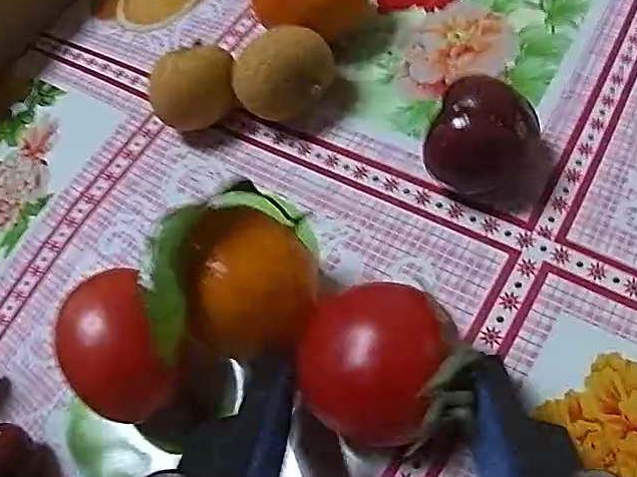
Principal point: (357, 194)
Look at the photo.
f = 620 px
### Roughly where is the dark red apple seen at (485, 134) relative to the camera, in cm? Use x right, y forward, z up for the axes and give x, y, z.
(2.5, 13.9, 1.8)

